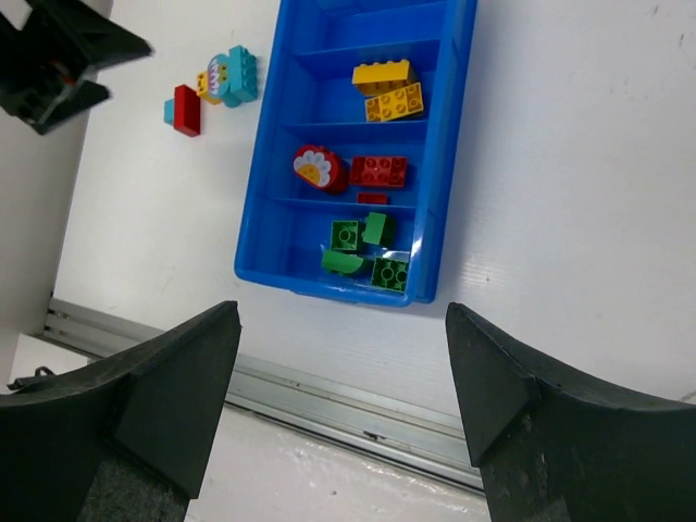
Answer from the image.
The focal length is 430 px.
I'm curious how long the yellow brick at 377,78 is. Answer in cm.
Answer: approx. 6.7 centimeters
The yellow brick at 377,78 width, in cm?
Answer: approx. 3.0 centimeters
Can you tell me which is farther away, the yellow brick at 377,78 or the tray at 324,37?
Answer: the tray
